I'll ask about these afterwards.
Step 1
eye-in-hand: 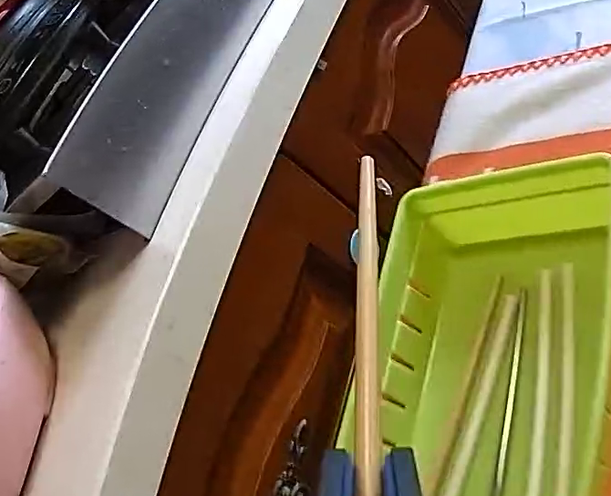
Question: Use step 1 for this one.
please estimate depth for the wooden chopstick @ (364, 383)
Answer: The z-distance from the camera to the wooden chopstick @ (364, 383) is 13.4 centimetres.

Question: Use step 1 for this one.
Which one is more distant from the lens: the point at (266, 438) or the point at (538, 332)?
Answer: Of the point at (266, 438) and the point at (538, 332), the more remote from the camera is the point at (266, 438).

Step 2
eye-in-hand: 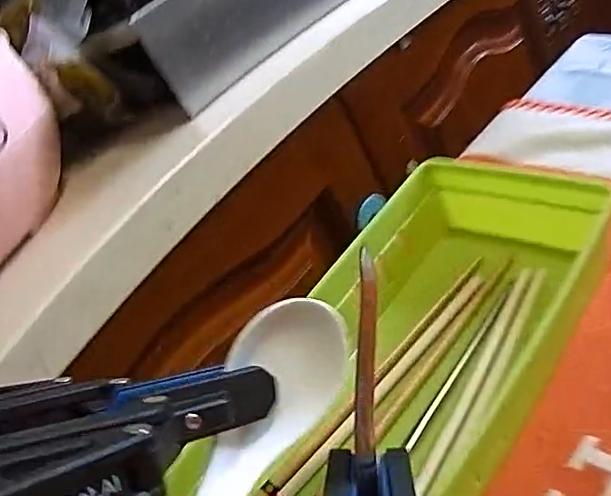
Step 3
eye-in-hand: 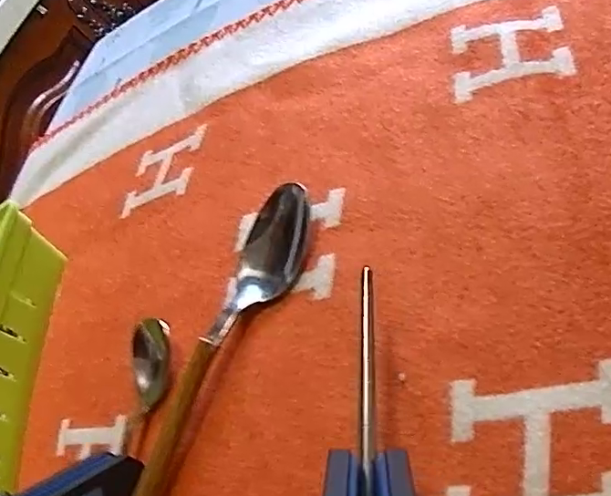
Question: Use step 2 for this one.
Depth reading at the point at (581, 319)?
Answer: The distance between the lens and the point at (581, 319) is 24.1 centimetres.

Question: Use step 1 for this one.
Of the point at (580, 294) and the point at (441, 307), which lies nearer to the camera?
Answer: For the point at (580, 294) versus the point at (441, 307), closer to the camera is the point at (580, 294).

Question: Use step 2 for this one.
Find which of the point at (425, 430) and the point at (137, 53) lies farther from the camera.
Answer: Of the point at (425, 430) and the point at (137, 53), the more distant from the viewpoint is the point at (137, 53).

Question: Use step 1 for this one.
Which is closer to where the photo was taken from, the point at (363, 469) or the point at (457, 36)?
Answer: The point at (363, 469) and the point at (457, 36) differ in depth, and the closer of them is the point at (363, 469).

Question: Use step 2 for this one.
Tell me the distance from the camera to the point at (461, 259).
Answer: The point at (461, 259) sits 30.4 centimetres from the camera.

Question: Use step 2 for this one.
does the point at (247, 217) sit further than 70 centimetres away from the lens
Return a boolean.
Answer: false

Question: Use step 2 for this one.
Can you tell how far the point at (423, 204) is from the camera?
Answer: The depth of the point at (423, 204) is 31.3 centimetres.

